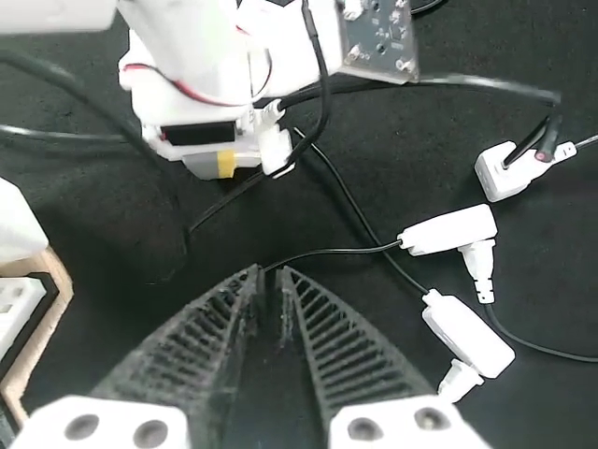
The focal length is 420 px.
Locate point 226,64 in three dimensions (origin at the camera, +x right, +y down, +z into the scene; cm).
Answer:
(-2.6, -6.1, 16.7)

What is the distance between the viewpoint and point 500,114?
30.6 cm

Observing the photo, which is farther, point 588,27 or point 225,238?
point 588,27

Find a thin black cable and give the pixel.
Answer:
[327, 253]

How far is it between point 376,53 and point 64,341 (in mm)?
226

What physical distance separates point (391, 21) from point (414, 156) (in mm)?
128

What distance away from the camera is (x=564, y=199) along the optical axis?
0.298 m

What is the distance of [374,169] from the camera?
287 millimetres

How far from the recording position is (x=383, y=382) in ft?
0.286

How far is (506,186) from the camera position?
27.2cm

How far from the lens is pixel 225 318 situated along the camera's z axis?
10.7cm

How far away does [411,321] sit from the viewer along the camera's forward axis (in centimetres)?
26.9

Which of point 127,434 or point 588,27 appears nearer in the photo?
point 127,434

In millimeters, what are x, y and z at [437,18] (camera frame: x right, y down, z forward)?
(107, -149, 317)

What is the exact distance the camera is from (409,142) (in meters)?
0.294

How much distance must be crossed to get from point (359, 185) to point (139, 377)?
21.8 cm

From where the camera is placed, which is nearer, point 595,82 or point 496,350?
point 496,350

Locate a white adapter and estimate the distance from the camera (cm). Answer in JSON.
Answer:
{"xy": [510, 168], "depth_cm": 27.3}

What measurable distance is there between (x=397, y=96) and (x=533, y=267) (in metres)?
0.148
